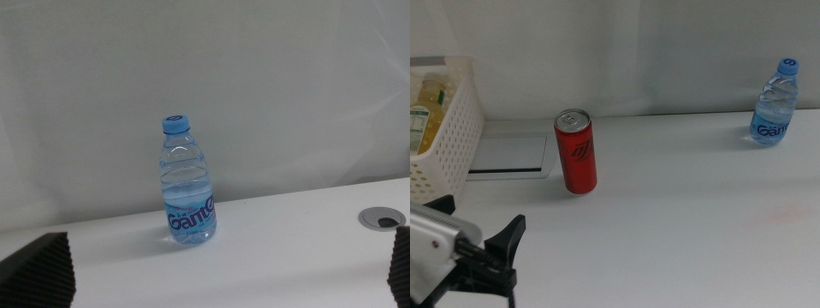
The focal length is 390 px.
Depth estimate for the point at (390, 114), please. Answer in millimetres. A rough figure will do.
around 610 mm
does the camera sit more than 1000 mm from the point at (182, 113)
no
Please determine how far apart the point at (342, 220) and the point at (182, 113) are. Answer in millimetres. A rough figure will do.
around 273 mm
From the camera's point of view, is the point at (295, 155) or the point at (183, 132) farther away?
the point at (295, 155)
